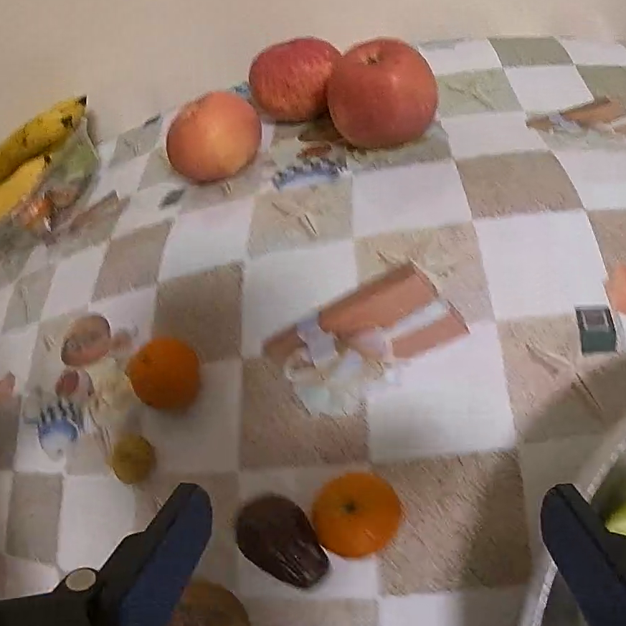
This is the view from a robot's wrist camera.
the orange at x=357, y=510_width - 3.5 centimeters
depth to the orange at x=357, y=510 - 16.2 centimeters
